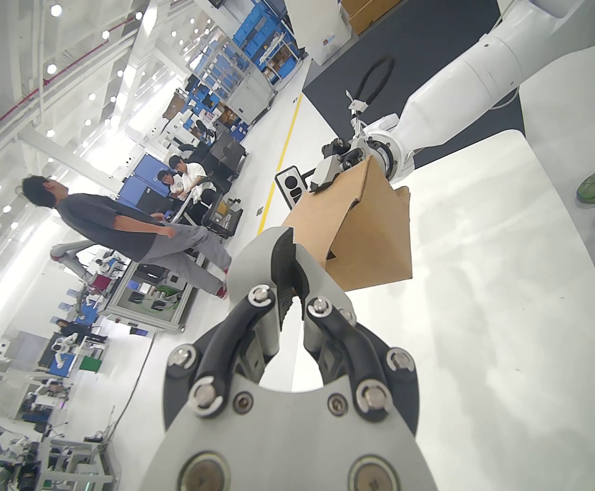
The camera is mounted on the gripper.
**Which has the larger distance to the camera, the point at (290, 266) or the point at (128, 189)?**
The point at (128, 189)

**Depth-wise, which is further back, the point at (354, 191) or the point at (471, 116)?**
The point at (471, 116)

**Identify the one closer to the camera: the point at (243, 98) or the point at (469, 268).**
The point at (469, 268)

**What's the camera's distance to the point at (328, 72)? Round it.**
92cm

